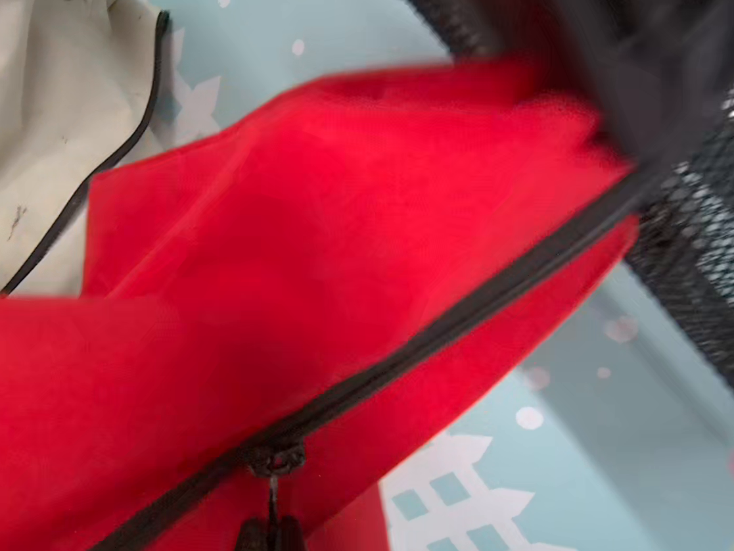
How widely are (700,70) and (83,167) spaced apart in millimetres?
364

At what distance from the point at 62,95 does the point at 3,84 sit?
69mm

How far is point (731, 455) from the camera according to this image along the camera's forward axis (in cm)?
40.9

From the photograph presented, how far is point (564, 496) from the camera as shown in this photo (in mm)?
455

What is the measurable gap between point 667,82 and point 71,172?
36.1cm

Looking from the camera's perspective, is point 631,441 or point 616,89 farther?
point 631,441

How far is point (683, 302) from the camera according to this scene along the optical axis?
0.225 metres

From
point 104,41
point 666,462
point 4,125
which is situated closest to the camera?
point 4,125

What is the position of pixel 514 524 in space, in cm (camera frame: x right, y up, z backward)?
(14.3, -23.5, -47.6)

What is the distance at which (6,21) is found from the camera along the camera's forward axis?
237 millimetres

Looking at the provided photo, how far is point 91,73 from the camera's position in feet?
1.120

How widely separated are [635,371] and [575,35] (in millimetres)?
406

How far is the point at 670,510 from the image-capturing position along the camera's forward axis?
1.417 feet

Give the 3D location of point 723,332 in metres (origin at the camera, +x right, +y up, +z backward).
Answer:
(0.146, -0.024, -0.224)

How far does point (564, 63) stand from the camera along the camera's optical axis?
0.228 ft

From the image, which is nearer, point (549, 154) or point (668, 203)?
point (549, 154)

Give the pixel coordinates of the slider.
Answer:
(277, 455)

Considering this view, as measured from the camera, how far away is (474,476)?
47.6 centimetres
